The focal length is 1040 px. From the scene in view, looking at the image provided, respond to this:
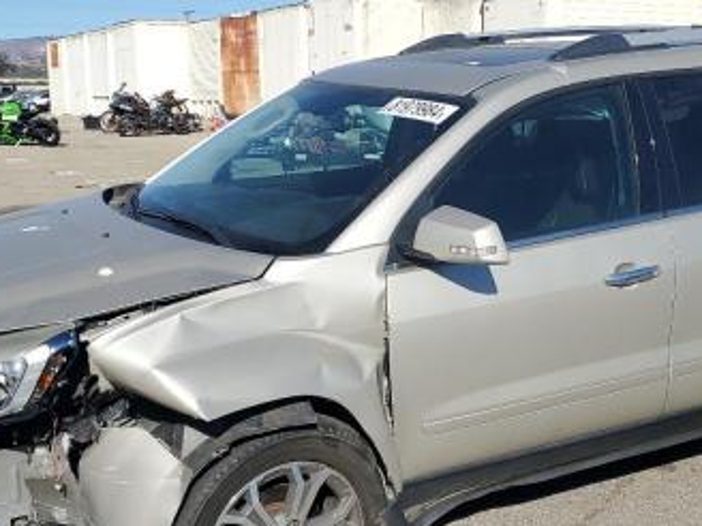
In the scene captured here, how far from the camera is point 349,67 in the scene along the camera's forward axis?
15.0 ft

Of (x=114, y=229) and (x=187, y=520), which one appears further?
(x=114, y=229)

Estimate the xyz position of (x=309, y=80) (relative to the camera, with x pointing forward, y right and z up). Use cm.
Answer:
(457, -18, 79)

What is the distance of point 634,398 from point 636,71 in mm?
1205

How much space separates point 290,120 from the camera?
14.2 ft

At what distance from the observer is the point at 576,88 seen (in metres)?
3.71

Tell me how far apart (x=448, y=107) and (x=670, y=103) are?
904 mm

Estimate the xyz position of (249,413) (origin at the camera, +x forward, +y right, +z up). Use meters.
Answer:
(3.05, -0.30, -0.44)

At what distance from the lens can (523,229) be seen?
3.52 m

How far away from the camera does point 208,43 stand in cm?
3772

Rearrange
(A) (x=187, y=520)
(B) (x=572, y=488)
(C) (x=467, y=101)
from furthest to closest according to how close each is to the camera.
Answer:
1. (B) (x=572, y=488)
2. (C) (x=467, y=101)
3. (A) (x=187, y=520)

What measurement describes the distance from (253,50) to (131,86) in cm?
845

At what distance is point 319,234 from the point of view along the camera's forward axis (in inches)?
131

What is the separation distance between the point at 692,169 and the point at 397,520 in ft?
5.63

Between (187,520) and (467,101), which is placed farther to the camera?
(467,101)

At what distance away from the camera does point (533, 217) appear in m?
3.56

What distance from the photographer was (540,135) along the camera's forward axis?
144 inches

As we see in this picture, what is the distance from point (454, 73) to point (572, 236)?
783 millimetres

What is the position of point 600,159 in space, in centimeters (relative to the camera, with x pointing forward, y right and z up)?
(373, 89, 37)

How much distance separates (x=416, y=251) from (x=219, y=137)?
5.47 feet

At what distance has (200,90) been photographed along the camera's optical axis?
3865cm

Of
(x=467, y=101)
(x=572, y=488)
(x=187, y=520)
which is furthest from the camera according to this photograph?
(x=572, y=488)

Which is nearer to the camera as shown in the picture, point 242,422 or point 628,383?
point 242,422
